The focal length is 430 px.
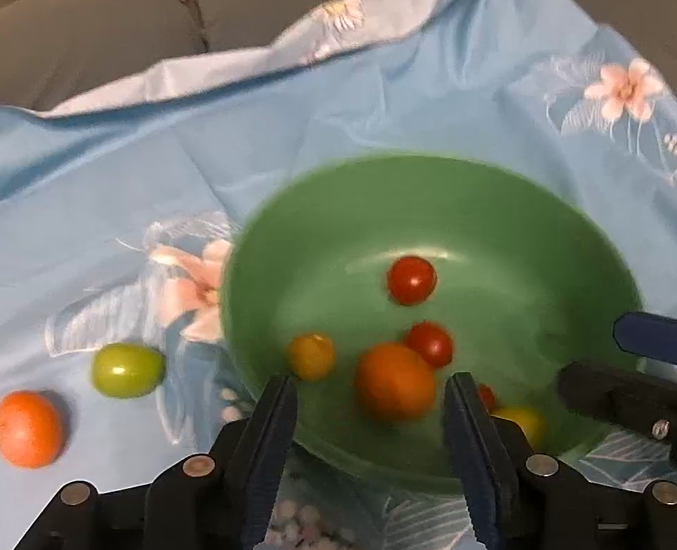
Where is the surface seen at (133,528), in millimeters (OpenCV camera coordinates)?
(-40, 48, 66)

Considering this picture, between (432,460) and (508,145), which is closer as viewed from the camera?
(432,460)

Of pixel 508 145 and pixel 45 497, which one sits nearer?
pixel 45 497

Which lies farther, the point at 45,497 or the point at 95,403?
the point at 95,403

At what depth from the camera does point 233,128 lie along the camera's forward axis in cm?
43.4

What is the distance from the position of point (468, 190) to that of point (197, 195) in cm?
22.0

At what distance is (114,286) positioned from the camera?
25.2cm

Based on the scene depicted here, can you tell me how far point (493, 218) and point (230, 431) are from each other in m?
0.230

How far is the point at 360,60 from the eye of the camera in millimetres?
490

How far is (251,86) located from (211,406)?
41.5cm

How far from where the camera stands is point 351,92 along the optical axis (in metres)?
0.425

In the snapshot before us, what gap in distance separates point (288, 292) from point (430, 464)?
0.128m

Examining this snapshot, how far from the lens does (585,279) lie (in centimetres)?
22.5

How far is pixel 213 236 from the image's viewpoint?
305mm

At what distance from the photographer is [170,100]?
1.489ft

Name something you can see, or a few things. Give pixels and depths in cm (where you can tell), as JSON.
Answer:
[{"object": "green bowl", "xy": [533, 199], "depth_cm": 24.7}, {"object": "green tomato", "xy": [127, 369], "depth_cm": 22.0}, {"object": "blue floral cloth", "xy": [308, 108]}]

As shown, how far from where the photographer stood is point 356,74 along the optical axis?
44.4cm

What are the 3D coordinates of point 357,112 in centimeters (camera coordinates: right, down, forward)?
(1.8, -16.7, 42.3)
